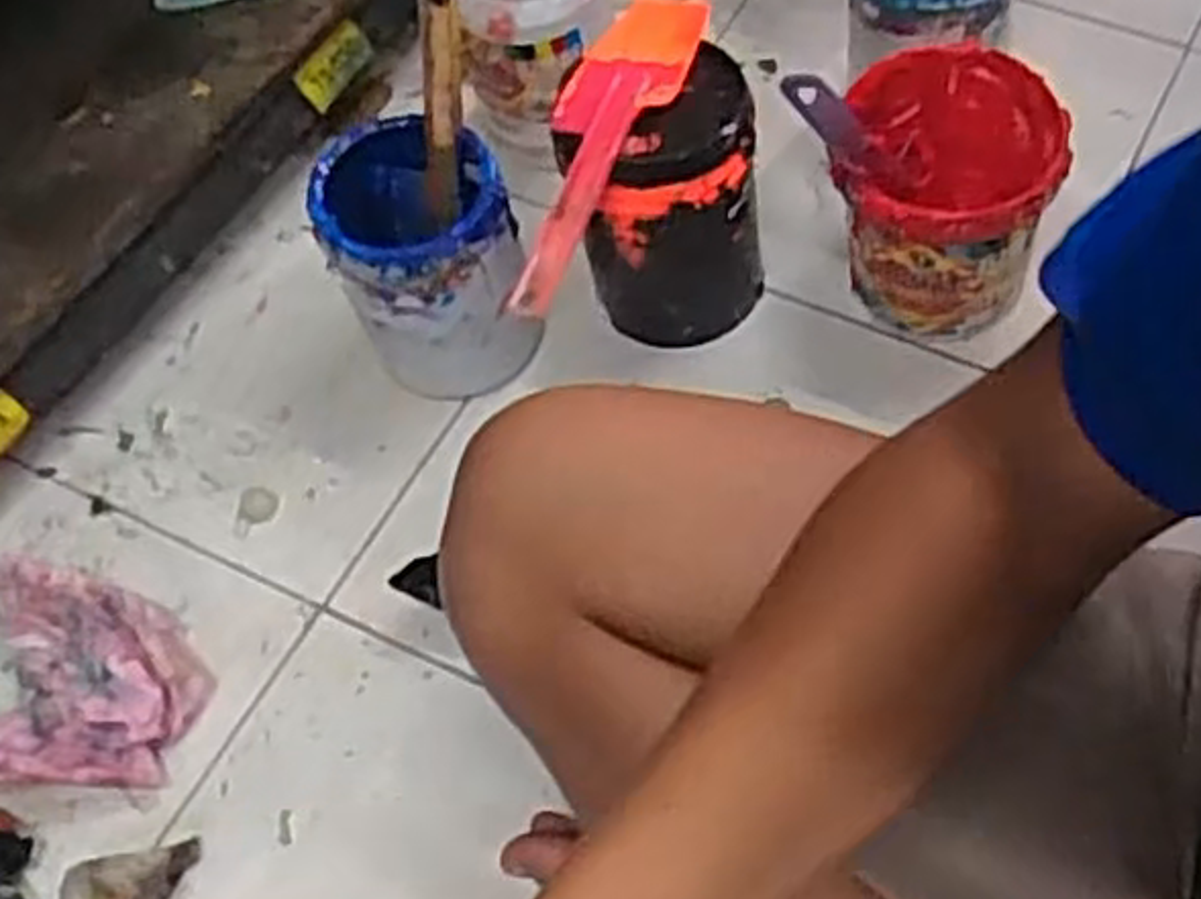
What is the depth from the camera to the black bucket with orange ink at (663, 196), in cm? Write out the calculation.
Edge pixels: (703, 42), (718, 338)
True size across the line of sight ~ 17.1 cm
Apparent size = sqrt((718 - 703)**2 + (338 - 42)**2) = 296 px
Focal length ~ 1370 px
Distance = focal length * true size / apparent size = 1370 * 17.1 / 296 = 79.1 cm
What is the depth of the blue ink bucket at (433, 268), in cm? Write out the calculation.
Edge pixels: (377, 119), (472, 399)
True size across the line of sight ~ 16.9 cm
Apparent size = sqrt((472 - 377)**2 + (399 - 119)**2) = 296 px
Distance = focal length * true size / apparent size = 1370 * 16.9 / 296 = 78.2 cm
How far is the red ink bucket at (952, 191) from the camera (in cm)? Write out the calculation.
Edge pixels: (952, 44), (952, 341)
True size across the line of sight ~ 17.3 cm
Apparent size = 341 - 44 = 297 px
Distance = focal length * true size / apparent size = 1370 * 17.3 / 297 = 79.8 cm
